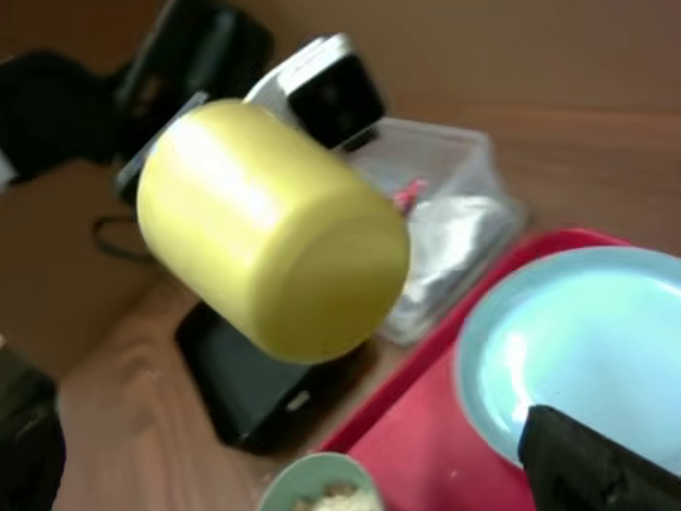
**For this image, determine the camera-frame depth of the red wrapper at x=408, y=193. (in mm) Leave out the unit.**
542

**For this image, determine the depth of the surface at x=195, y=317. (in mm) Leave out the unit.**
682

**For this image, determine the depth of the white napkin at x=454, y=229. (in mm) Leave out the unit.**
477

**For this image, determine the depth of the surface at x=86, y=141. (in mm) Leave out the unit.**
248

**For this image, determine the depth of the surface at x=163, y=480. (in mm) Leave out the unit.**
537

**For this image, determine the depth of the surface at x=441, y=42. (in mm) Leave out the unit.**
619

